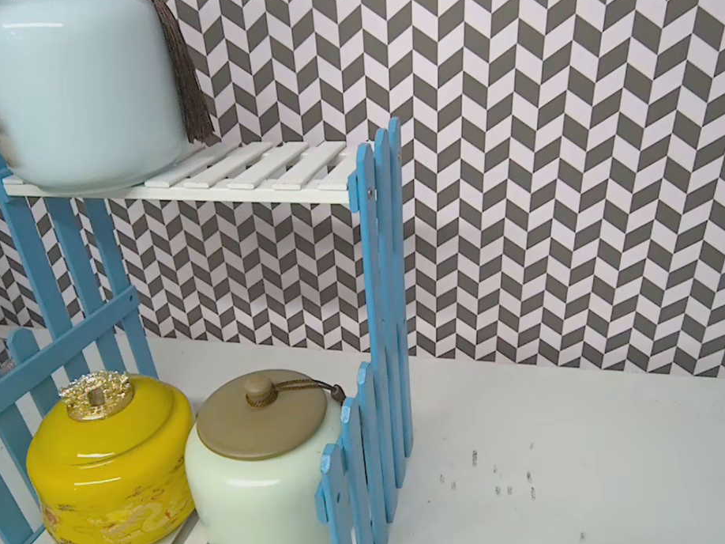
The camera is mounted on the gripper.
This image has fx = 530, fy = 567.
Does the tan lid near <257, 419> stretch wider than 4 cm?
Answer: Yes
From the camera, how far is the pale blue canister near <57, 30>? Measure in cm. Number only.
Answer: 31.1
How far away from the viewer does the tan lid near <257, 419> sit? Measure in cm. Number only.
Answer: 38.1
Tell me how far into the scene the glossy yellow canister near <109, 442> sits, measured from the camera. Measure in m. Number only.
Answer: 0.394
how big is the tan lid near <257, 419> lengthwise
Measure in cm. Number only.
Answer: 9.1
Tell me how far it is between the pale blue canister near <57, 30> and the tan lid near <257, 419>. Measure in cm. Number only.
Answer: 26.1
